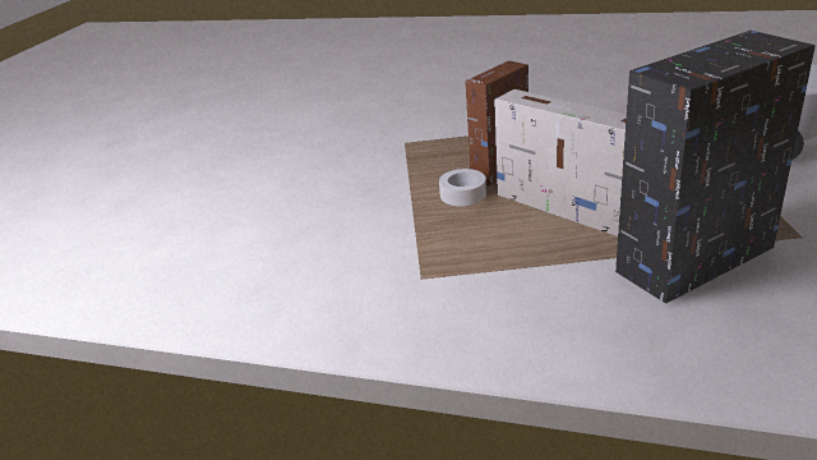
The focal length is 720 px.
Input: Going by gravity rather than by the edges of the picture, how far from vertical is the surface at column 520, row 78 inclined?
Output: 0°
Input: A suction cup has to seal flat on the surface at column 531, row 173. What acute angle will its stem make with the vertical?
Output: 90°
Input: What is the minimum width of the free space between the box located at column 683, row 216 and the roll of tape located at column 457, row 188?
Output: 184 millimetres
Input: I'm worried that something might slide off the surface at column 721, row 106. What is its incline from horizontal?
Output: 90°
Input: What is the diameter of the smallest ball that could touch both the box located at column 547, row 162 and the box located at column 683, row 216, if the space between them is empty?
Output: 35 millimetres
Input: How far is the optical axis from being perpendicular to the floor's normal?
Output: 31°
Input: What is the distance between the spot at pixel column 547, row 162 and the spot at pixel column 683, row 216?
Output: 180 millimetres
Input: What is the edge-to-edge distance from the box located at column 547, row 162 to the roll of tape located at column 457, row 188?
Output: 13 millimetres
